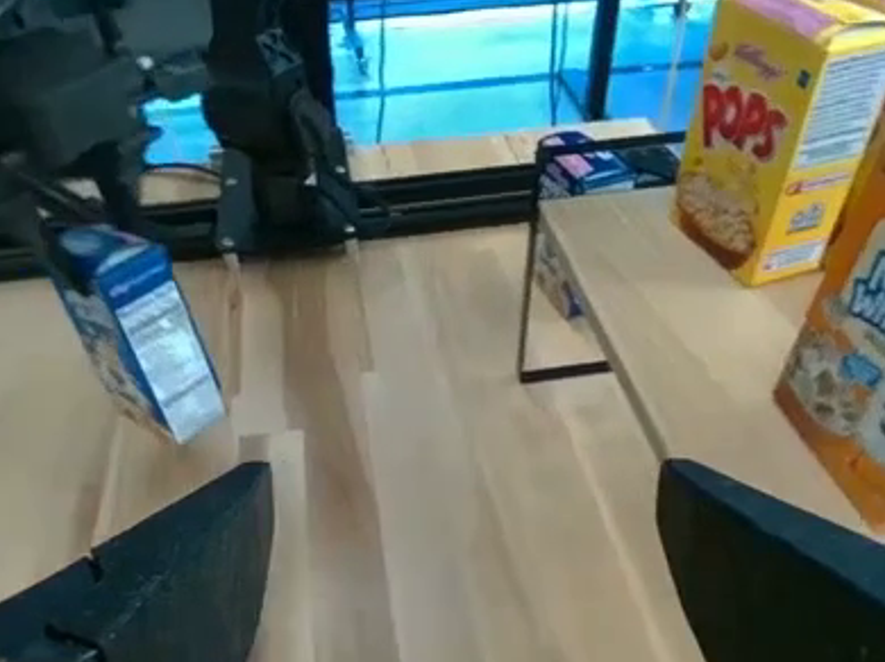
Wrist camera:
| the blue box at (130, 316) depth value | 39.1cm. |
| est. length of the blue box at (130, 316) | 13.1cm. |
